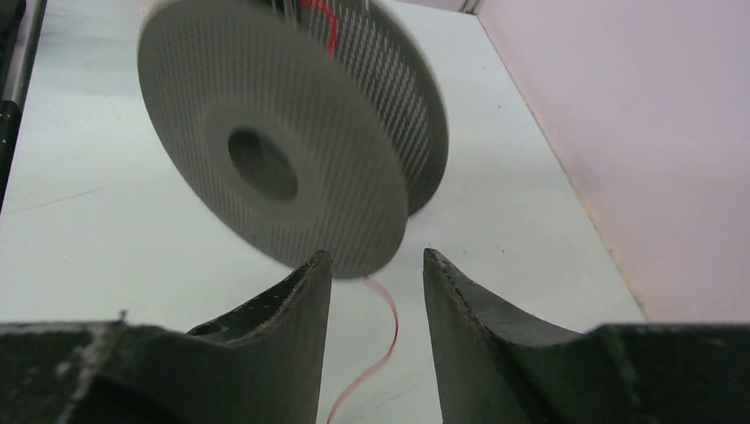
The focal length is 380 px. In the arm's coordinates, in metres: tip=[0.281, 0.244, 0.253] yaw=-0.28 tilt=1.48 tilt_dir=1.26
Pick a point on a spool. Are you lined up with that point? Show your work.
Spool: pixel (305, 170)
Where the gripper would land if lowered straight down: (286, 374)
Offset right in the picture ~ -0.029 m, ignoring height (the point only appears right of the landing spot because of the viewpoint)
Offset up in the picture ~ 0.067 m
Picture right, in the arm's axes = (cos(yaw), sin(yaw)) = (cos(-0.28), sin(-0.28)) = (0.961, -0.276)
Picture up, in the arm's axes = (-sin(yaw), cos(yaw)) = (0.276, 0.961)
Move = offset right * picture right + offset up * picture up = -0.029 * (0.961, -0.276) + 0.067 * (0.276, 0.961) = (-0.009, 0.072) m
Target = tip + move = (0.281, 0.244) + (-0.009, 0.072) = (0.272, 0.316) m
Distance to move = sqrt((-0.009)**2 + 0.072**2) = 0.073 m
Lined up (within 0.02 m)? 0.073 >= 0.02, so no
